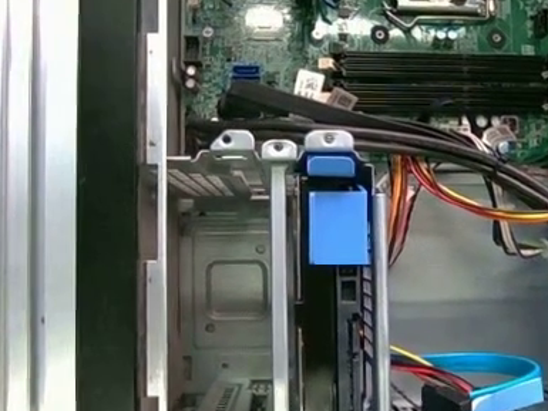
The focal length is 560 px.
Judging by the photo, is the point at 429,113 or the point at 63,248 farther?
the point at 63,248

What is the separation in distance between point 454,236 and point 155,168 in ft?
0.738

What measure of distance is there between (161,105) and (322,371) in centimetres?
10.8

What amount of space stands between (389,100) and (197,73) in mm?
115

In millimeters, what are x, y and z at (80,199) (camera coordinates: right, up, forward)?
(-60, 2, 185)

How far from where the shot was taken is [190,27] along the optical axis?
35.1 cm

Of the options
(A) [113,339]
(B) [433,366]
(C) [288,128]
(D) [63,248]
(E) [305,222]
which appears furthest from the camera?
(D) [63,248]

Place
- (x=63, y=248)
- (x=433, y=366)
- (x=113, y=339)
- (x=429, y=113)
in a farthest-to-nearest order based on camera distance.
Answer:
(x=63, y=248)
(x=429, y=113)
(x=433, y=366)
(x=113, y=339)

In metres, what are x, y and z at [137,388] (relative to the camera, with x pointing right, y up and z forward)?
(-0.043, -0.058, 0.181)

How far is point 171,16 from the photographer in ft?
1.088

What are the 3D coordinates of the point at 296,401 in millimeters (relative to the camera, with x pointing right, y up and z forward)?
(8, -71, 201)

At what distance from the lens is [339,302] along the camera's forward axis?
7.91 inches

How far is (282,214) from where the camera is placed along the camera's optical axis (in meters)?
0.203

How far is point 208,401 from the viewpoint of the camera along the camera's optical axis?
11.74 inches

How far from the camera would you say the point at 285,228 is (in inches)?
8.04

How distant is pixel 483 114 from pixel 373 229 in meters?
0.171

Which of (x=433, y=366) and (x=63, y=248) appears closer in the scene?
(x=433, y=366)

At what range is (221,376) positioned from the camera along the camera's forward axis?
1.129 ft

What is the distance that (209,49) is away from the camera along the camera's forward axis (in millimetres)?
349

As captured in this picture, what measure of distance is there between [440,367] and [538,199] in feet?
0.342

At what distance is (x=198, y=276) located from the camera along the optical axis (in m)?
0.352

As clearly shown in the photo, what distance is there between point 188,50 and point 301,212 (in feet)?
0.582

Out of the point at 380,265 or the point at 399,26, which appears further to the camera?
the point at 399,26
